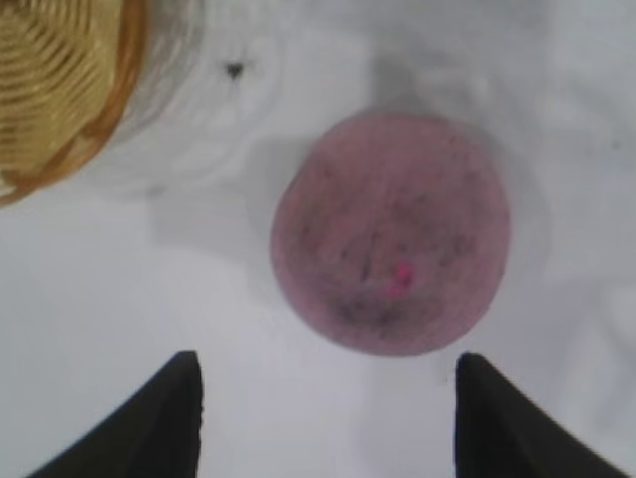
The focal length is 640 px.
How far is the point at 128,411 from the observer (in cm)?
9.6

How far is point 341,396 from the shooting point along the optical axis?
215 mm

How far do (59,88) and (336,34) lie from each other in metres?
0.075

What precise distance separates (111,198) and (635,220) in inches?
6.09

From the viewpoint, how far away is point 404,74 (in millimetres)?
174

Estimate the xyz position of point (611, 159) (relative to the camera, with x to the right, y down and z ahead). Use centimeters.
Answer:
(8.0, -2.2, 17.3)

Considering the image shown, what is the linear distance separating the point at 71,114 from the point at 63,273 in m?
0.069

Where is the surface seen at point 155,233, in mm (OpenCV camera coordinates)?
(-51, -2, 204)

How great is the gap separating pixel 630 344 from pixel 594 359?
11 mm

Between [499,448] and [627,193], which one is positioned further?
[627,193]

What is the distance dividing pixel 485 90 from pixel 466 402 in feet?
0.308

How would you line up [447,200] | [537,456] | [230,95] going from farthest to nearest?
[230,95]
[447,200]
[537,456]

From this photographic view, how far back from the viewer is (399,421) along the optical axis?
215 millimetres

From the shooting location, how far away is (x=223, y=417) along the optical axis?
0.226 m

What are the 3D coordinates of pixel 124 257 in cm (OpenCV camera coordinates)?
(-6.3, 0.6, 20.9)

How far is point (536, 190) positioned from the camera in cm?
17.9

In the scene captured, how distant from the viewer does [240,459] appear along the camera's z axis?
0.762ft

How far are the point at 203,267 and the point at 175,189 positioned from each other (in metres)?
0.026

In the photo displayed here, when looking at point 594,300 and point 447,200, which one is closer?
point 447,200

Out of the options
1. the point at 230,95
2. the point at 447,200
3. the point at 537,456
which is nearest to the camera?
the point at 537,456

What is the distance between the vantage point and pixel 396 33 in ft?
0.562

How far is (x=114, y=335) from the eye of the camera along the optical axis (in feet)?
0.726
